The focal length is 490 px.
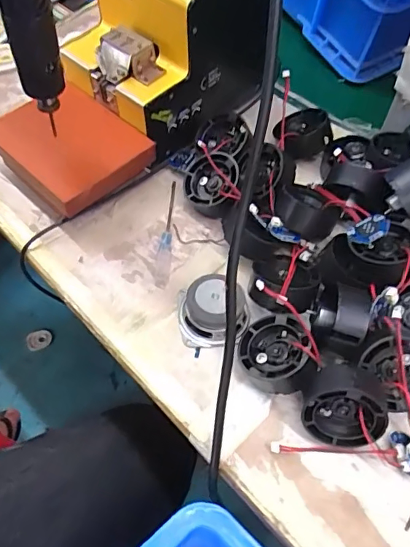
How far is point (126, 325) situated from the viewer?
391mm

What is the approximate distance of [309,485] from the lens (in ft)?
1.076

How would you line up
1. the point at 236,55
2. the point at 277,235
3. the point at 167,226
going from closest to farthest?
1. the point at 277,235
2. the point at 167,226
3. the point at 236,55

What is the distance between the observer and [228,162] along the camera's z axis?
44.0 cm

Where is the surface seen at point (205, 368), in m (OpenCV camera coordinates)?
(0.000, 0.072, 0.373)

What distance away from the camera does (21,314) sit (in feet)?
4.004

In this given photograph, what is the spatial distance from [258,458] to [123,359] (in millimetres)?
123

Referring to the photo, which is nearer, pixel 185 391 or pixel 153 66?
pixel 185 391

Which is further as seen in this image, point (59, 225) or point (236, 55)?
point (236, 55)

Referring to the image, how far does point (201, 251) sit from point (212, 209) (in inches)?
1.67

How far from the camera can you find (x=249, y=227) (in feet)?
1.316

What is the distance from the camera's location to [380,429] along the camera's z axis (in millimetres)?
323

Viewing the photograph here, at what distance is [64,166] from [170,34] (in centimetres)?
14.8

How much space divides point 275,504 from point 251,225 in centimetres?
20.5

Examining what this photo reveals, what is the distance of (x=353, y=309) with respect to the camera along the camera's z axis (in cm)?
34.8

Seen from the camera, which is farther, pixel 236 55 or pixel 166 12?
pixel 236 55

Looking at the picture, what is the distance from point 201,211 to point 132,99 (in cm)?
11.6

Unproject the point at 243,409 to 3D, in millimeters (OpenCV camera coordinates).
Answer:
(28, 99, 357)

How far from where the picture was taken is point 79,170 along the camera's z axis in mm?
428

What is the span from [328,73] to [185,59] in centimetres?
24.5

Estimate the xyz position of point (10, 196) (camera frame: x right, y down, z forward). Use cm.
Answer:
(-18.8, -7.4, 46.9)

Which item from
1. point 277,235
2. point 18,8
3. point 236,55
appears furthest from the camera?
point 236,55

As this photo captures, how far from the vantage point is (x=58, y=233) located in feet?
1.437
